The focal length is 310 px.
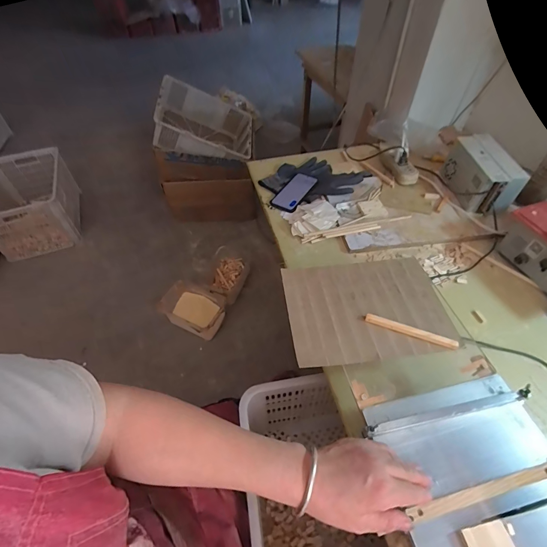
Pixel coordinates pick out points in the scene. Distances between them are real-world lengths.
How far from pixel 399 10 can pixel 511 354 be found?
1016 millimetres

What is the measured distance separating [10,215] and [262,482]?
1.892 meters

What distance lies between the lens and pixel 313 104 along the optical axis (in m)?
2.078

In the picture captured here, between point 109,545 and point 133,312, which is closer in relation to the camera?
point 109,545

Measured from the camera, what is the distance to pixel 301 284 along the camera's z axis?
58.3 cm

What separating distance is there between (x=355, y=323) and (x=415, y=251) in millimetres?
337

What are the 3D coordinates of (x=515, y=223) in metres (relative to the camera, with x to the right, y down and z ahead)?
(0.543, -0.111, 0.700)

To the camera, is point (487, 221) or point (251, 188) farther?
point (251, 188)

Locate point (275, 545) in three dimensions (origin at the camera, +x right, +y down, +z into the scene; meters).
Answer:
(0.005, 0.603, 0.690)

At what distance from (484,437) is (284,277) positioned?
0.382 m

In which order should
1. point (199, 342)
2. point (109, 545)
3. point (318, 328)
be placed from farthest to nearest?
point (199, 342)
point (318, 328)
point (109, 545)

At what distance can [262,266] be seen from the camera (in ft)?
4.968

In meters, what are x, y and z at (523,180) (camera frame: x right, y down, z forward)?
(0.605, -0.226, 0.753)

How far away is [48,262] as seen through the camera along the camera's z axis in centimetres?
171.4

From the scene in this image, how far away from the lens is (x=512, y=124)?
102.2 centimetres

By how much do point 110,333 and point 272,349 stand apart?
732mm

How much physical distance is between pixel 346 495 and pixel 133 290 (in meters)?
1.610

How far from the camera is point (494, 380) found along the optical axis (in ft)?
1.567

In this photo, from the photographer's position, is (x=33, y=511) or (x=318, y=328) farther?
(x=318, y=328)

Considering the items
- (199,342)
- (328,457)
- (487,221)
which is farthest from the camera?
(199,342)

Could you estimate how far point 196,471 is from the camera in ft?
1.072

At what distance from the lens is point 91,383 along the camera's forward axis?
0.979ft

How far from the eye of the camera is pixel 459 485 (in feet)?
1.281
